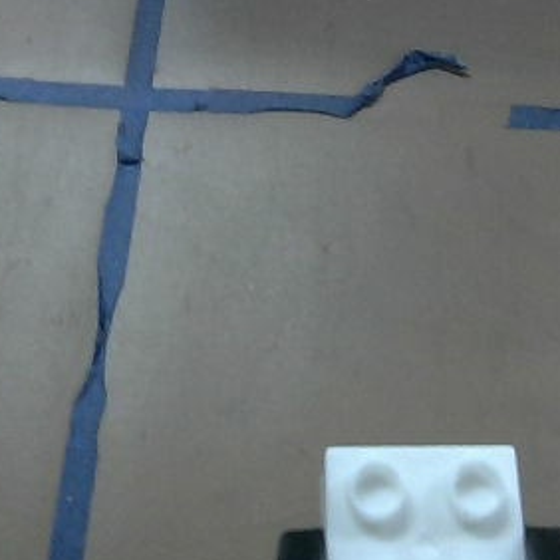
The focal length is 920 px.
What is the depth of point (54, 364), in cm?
29.1
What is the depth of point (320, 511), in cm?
27.4
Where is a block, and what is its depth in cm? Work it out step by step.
Position in the image: (423, 521)
Endpoints: (327, 555), (522, 549)
Apparent size = √((522 - 327)² + (555 - 549)²) = 195 px
True size ≈ 3.1 cm
Depth = focal length × true size / apparent size = 920 × 3.1 / 195 = 14.6 cm
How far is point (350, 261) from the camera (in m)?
0.310
